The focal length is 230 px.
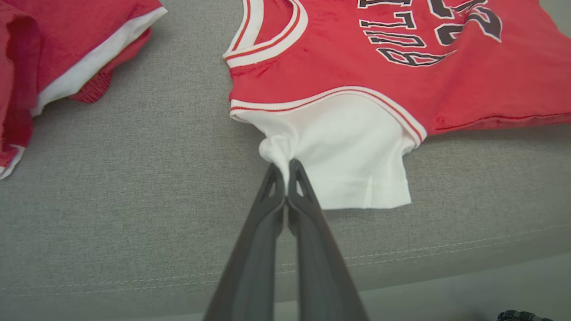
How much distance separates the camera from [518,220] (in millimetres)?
215

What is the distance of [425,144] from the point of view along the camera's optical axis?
217 mm

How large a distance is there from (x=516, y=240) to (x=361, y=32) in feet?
0.829

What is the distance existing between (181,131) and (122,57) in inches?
3.39

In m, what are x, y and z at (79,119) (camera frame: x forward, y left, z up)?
(0.200, 0.189, 0.038)

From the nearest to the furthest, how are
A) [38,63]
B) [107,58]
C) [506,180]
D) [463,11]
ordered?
[38,63], [107,58], [506,180], [463,11]

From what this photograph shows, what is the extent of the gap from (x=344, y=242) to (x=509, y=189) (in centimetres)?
16.9

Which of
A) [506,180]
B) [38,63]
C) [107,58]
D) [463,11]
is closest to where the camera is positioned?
[38,63]

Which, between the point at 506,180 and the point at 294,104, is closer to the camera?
the point at 294,104

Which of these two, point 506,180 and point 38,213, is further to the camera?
point 506,180

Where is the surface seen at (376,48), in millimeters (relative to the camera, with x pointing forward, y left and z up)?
(232, -92, 113)

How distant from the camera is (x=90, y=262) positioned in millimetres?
175

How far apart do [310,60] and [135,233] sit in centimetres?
21.6

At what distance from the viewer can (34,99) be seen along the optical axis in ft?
0.541

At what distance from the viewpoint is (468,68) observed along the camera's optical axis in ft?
0.699

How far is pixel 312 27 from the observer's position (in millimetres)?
243

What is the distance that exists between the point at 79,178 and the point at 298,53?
22.5 cm

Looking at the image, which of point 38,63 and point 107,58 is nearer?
point 38,63

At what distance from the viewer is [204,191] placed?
0.628 feet

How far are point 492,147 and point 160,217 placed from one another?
1.014 ft

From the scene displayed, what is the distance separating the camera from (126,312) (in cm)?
17.9

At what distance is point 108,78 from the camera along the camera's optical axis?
0.685ft

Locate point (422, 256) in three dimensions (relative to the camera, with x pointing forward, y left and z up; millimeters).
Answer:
(203, -119, -83)
